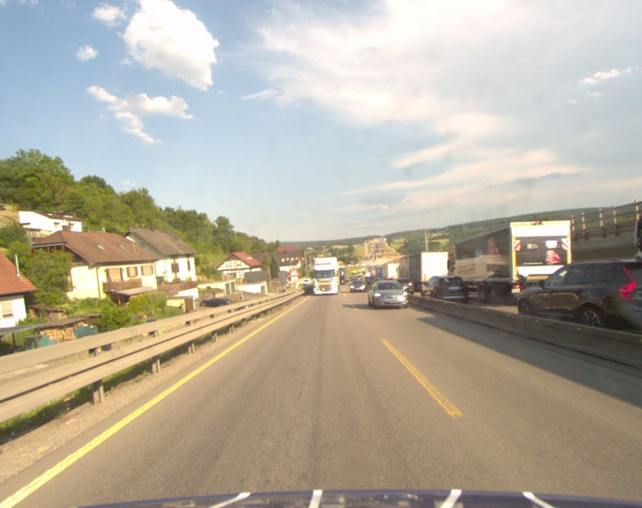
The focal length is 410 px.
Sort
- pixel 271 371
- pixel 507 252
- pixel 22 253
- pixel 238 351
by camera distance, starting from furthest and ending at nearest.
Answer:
pixel 22 253, pixel 507 252, pixel 238 351, pixel 271 371

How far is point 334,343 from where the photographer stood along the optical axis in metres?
10.6

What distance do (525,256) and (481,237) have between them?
4.18 meters

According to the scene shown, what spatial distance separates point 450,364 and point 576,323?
142 inches

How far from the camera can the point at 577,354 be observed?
7.51 meters

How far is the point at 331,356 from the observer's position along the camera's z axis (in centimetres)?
878

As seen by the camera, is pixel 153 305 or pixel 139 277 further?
pixel 139 277

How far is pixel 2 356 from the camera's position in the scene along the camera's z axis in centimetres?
2892

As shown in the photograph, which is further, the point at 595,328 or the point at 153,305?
the point at 153,305

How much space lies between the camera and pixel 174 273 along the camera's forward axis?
72.3 m

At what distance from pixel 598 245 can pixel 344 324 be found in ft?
61.0

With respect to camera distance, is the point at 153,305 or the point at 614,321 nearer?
the point at 614,321

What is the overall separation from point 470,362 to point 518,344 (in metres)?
2.43

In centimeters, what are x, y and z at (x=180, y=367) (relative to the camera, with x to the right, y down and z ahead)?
(-297, 241, 843)

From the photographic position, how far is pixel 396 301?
2131 cm

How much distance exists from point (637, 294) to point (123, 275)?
49.3 meters

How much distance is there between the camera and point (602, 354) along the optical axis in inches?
274

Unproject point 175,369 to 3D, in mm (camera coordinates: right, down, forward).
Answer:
(-3014, 2394, 8218)

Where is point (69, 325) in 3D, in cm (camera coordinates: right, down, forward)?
(-2057, 596, 3285)

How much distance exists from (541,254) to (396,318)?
7271 millimetres

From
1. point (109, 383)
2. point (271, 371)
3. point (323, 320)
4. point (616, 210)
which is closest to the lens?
point (109, 383)

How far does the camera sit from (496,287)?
66.4ft

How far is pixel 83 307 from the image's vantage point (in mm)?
37814
